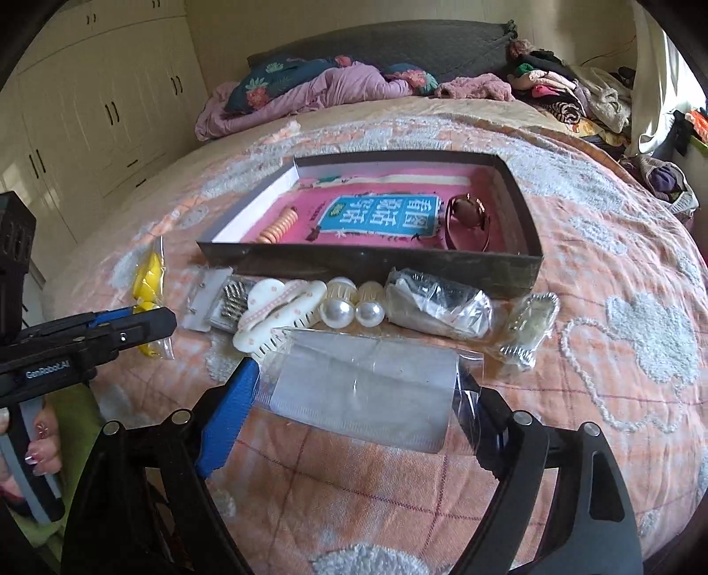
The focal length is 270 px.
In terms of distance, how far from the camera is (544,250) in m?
0.20

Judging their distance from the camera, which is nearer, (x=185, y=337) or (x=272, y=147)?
(x=185, y=337)

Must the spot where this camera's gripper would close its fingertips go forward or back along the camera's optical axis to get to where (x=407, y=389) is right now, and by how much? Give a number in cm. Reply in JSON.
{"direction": "back", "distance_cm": 4.0}

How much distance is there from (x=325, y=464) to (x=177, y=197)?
0.69 meters

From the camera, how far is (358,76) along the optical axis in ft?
3.78

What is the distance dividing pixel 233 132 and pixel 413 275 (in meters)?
1.69

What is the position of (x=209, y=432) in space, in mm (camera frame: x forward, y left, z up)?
(65, 42, -42)

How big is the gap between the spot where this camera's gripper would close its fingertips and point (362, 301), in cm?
5.7

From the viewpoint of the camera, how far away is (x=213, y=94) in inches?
51.93

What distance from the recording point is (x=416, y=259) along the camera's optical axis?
0.17 m

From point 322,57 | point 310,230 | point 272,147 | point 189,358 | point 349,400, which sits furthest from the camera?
point 322,57

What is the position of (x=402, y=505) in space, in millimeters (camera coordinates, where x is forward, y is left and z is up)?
(102, -25, -106)

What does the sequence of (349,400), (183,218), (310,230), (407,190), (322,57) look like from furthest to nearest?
(322,57)
(183,218)
(407,190)
(310,230)
(349,400)

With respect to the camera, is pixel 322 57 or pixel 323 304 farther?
pixel 322 57

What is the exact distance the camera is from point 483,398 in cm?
8.1

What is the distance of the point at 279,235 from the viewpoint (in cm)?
27.3

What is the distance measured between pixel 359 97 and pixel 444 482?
1589mm

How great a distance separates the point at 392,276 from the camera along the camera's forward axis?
173mm

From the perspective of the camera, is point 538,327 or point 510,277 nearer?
point 538,327

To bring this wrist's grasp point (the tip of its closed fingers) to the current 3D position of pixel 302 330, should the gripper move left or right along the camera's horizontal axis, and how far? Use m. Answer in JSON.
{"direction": "left", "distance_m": 0.025}

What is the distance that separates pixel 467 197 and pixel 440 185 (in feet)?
0.36

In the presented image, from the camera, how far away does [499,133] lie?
1.682 ft

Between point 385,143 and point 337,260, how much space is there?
414 millimetres

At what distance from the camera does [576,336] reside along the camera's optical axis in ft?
0.46

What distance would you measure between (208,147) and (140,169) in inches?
45.90

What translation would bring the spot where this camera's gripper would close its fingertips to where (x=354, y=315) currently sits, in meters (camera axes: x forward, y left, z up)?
(0.050, 0.000, 0.020)

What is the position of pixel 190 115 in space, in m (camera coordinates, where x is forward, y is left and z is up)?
(1.951, 1.629, 1.767)
